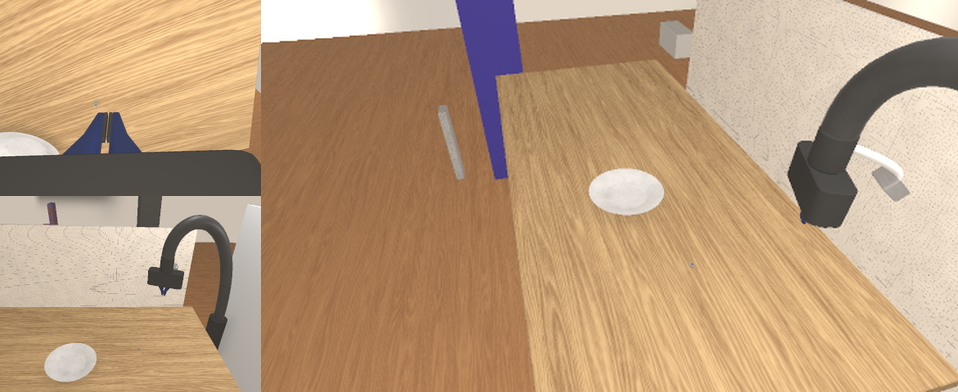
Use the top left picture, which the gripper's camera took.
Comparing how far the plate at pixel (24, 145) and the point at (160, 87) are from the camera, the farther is the plate at pixel (24, 145).
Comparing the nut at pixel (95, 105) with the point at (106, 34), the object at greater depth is the nut at pixel (95, 105).
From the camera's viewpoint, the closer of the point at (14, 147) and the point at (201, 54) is the point at (201, 54).
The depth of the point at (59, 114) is 394 mm.
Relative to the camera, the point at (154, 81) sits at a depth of 345 mm.
